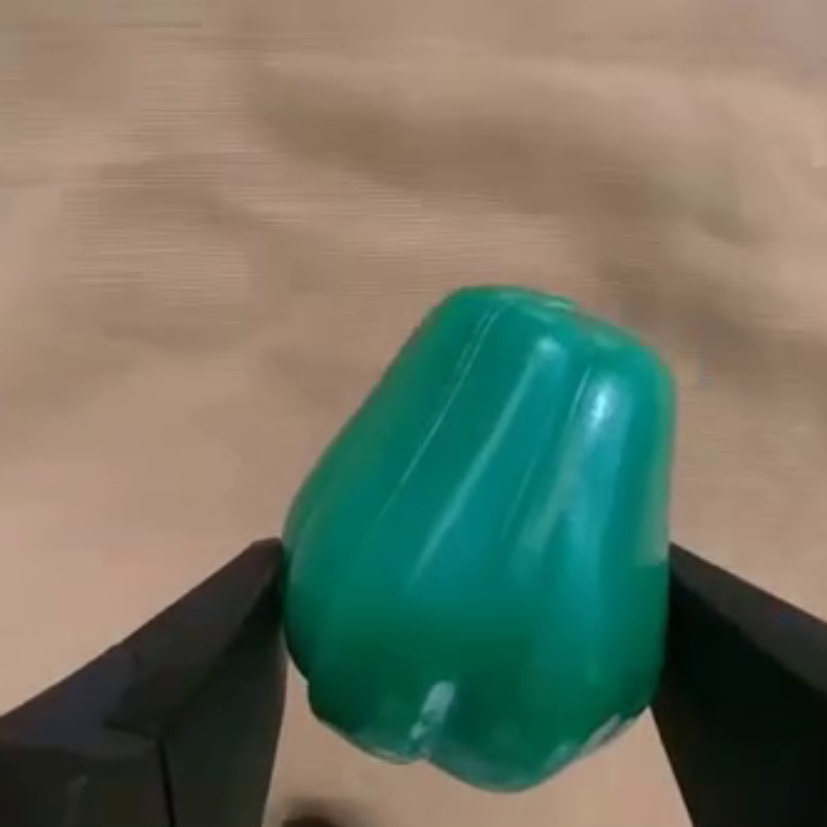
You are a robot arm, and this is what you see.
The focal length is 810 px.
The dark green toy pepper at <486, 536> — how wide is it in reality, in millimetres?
about 44 millimetres
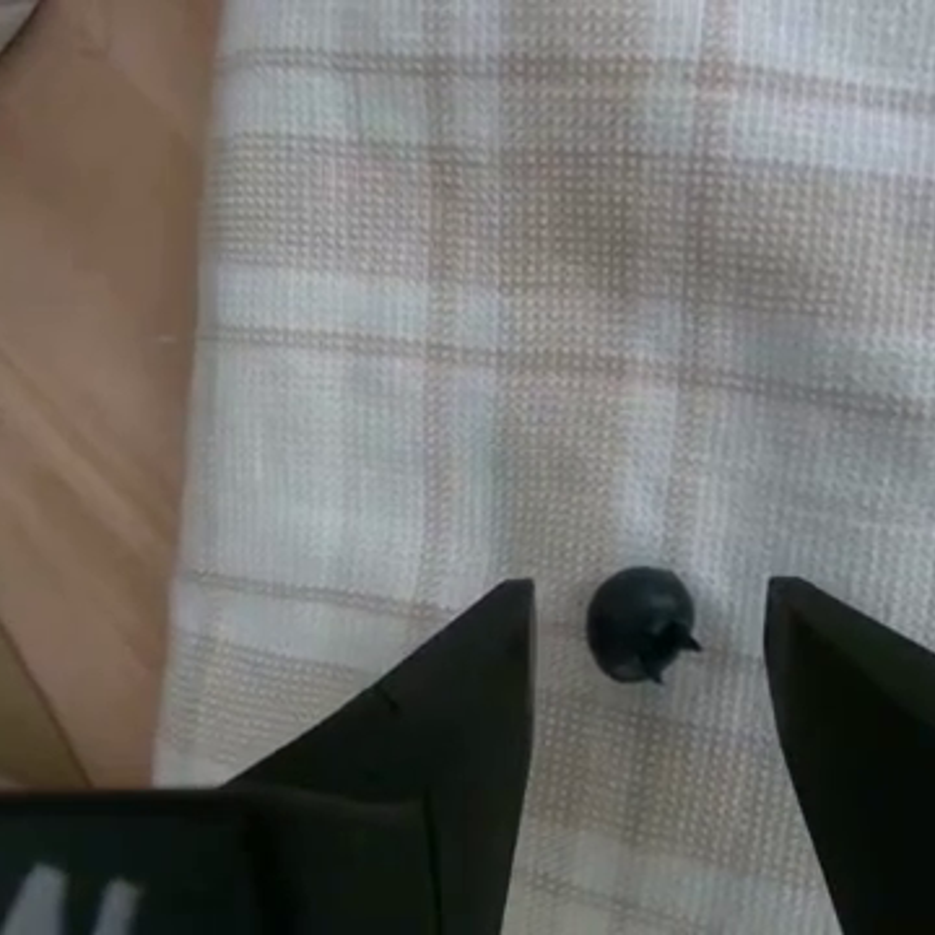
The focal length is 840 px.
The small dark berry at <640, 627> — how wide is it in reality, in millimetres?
about 14 millimetres
